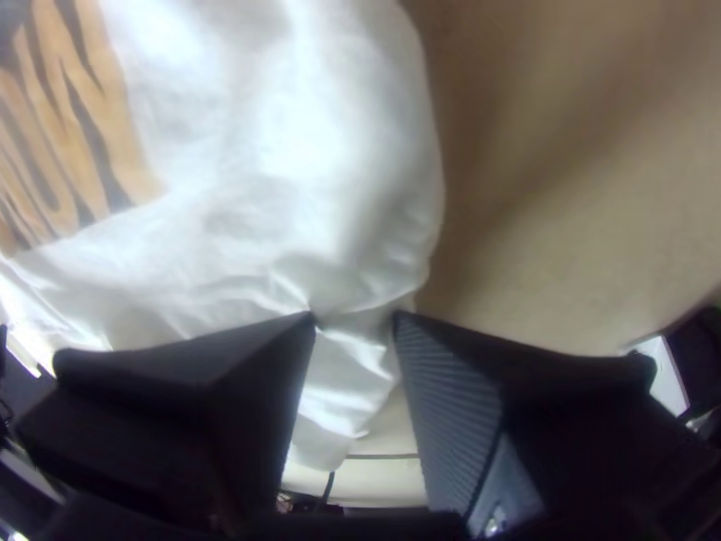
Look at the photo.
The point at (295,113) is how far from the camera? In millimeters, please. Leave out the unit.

75

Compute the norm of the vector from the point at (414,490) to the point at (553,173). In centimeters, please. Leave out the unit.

43

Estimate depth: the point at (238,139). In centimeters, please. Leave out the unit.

8

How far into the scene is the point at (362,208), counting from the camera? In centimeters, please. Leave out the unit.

9

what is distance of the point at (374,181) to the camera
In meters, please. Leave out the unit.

0.08

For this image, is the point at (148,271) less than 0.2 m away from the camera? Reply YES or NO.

YES.

